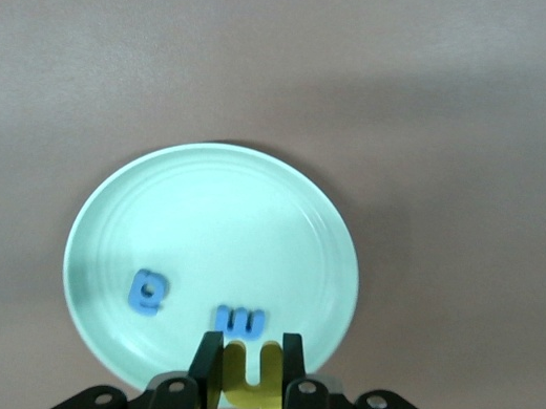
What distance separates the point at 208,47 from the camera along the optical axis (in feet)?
0.86

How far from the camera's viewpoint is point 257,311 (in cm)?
30.5

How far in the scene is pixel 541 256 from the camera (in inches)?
12.35

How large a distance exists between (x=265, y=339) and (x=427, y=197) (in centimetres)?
16.3

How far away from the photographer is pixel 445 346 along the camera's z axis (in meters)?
0.33

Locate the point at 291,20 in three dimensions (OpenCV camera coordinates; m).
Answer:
(0.012, -0.116, 0.259)

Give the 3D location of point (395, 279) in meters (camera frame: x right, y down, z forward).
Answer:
(0.095, 0.058, 0.313)

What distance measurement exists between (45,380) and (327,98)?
30.9cm

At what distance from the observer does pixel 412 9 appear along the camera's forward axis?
0.855 feet

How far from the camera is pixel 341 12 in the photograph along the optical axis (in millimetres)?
259

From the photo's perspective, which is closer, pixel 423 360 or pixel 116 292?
pixel 116 292

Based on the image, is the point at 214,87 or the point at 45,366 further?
the point at 45,366

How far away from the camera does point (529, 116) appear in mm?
283

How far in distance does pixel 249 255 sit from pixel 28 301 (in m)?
0.17

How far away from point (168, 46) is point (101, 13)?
0.04m

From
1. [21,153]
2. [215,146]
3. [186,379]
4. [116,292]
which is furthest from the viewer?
[116,292]

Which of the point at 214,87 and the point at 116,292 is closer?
the point at 214,87

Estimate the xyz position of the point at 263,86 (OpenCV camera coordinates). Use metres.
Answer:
(-0.007, -0.077, 0.269)

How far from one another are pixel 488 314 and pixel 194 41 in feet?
1.00

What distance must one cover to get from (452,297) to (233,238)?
0.591 feet

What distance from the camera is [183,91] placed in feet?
0.88

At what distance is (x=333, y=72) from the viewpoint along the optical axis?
0.27m

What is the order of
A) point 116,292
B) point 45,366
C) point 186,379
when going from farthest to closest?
point 45,366 > point 116,292 > point 186,379
